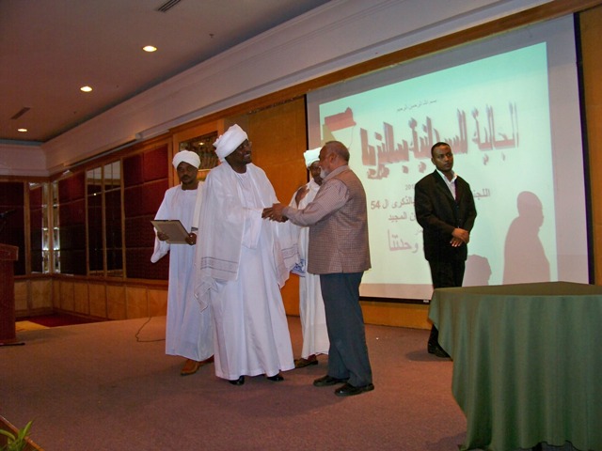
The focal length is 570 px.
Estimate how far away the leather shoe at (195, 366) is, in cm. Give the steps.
Edge pixels: (181, 368), (212, 361)
Physical size across the line of sight ~ 25.9 cm
Size in the image = sqrt((212 - 181)**2 + (368 - 361)**2) = 32 px
Depth = focal length * physical size / size in the image = 570 * 25.9 / 32 = 461.3 cm
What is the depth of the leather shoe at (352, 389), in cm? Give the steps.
Edge pixels: (335, 389), (373, 389)
Physical size across the line of sight ~ 25.8 cm
Size in the image = 373 - 335 = 38 px
Depth = focal length * physical size / size in the image = 570 * 25.8 / 38 = 387.0 cm
